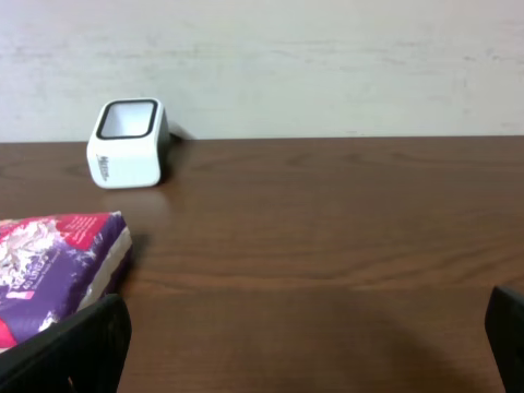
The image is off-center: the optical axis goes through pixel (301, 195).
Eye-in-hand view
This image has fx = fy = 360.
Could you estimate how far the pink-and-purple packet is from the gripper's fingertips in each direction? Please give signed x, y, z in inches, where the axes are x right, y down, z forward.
(-7.7, 0.7, 6.6)
